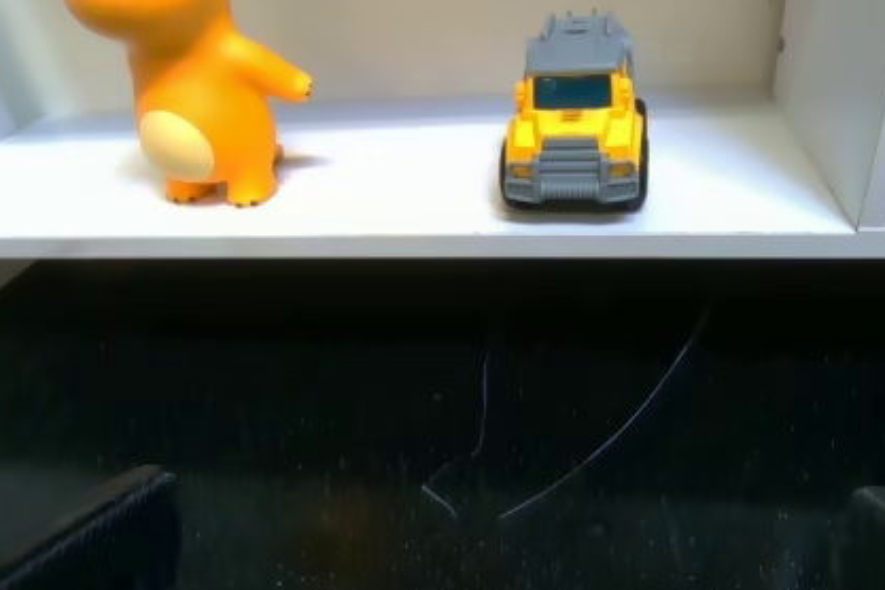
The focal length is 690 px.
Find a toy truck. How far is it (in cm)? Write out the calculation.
Position in the image: (576, 147)
Opposite edges: (573, 203), (576, 15)
Apparent span = √((576 - 573)² + (203 - 15)²) = 188 px
Actual span ≈ 8.2 cm
Distance = focal length · actual span / apparent span = 690 · 8.2 / 188 = 30.1 cm
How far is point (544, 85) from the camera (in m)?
0.291
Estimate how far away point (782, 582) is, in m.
0.253
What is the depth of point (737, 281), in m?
0.419
